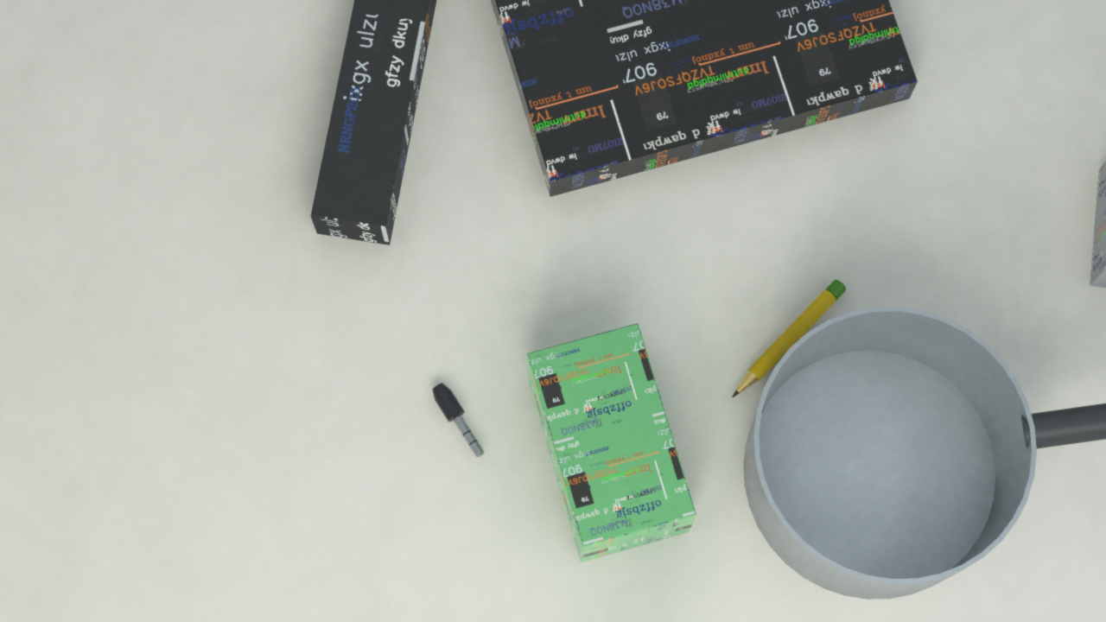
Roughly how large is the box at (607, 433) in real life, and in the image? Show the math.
Actual size ≈ 13.4 cm
Edges: (580, 338), (640, 545)
Apparent size = sqrt((640 - 580)^2 + (545 - 338)^2) = 216 px
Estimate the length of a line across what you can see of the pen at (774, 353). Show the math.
Actual size ≈ 10.5 cm
Edges: (732, 397), (842, 283)
Apparent size = sqrt((842 - 732)^2 + (397 - 283)^2) = 158 px
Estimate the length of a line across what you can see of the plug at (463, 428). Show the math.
Actual size ≈ 5.4 cm
Edges: (436, 385), (480, 455)
Apparent size = sqrt((480 - 436)^2 + (455 - 385)^2) = 83 px
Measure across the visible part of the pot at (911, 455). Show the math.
Actual size ≈ 18.1 cm
Edges: (837, 593), (976, 336)
Apparent size = sqrt((976 - 837)^2 + (593 - 336)^2) = 292 px
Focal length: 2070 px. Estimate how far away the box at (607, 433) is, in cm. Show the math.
Depth = focal length * actual size / apparent size = 2070 * 13.4 / 216 = 128.4 cm
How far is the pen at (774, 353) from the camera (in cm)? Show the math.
Depth = focal length * actual size / apparent size = 2070 * 10.5 / 158 = 137.6 cm
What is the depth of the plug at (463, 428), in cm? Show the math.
Depth = focal length * actual size / apparent size = 2070 * 5.4 / 83 = 134.7 cm
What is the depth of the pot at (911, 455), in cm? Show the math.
Depth = focal length * actual size / apparent size = 2070 * 18.1 / 292 = 128.3 cm
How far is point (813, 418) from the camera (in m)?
1.34
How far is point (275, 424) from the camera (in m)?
1.34
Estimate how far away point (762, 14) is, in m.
1.38
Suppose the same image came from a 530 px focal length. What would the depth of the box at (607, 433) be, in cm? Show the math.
Depth = focal length * actual size / apparent size = 530 * 13.4 / 216 = 32.9 cm
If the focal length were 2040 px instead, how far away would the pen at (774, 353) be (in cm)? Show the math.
Depth = focal length * actual size / apparent size = 2040 * 10.5 / 158 = 135.6 cm
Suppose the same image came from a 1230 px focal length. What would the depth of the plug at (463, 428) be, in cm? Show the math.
Depth = focal length * actual size / apparent size = 1230 * 5.4 / 83 = 80.0 cm
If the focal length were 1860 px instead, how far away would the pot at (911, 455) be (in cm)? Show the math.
Depth = focal length * actual size / apparent size = 1860 * 18.1 / 292 = 115.3 cm
